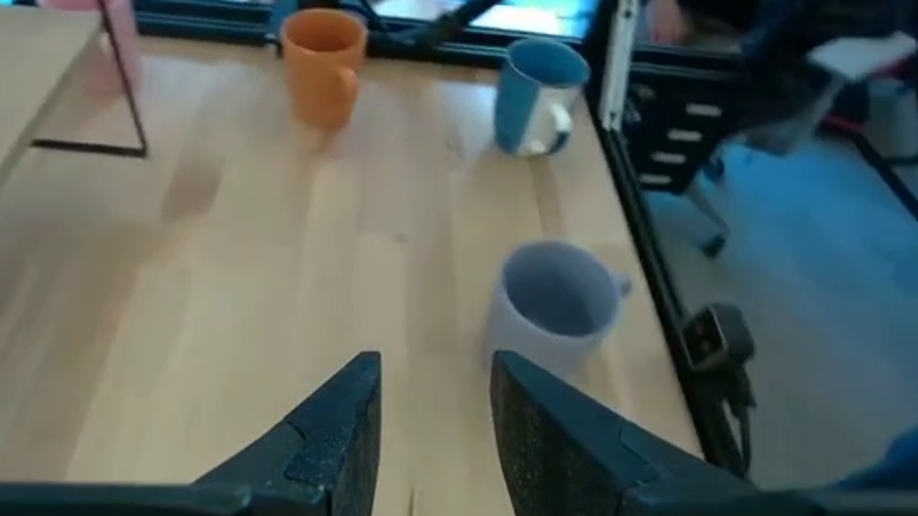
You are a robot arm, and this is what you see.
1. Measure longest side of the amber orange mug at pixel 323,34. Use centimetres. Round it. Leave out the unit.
12
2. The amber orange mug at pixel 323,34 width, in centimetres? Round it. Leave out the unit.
8
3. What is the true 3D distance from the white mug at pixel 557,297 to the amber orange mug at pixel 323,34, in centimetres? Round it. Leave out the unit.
39
